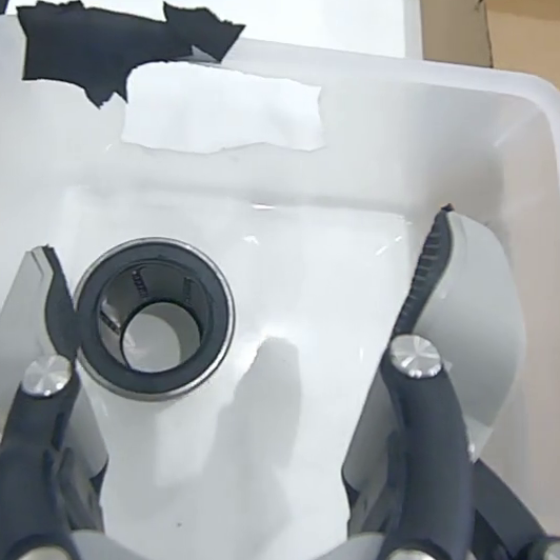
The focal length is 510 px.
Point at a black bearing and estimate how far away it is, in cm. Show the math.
Position in the image: (215, 321)
Opposite edges: (151, 239), (159, 402)
Size in pixels = sqrt((159 - 151)^2 + (402 - 239)^2) = 163 px
Actual size ≈ 5.2 cm
Distance = focal length * actual size / size in pixels = 510 * 5.2 / 163 = 16.3 cm
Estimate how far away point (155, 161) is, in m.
0.23
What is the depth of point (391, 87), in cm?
16.8
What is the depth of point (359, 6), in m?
0.30
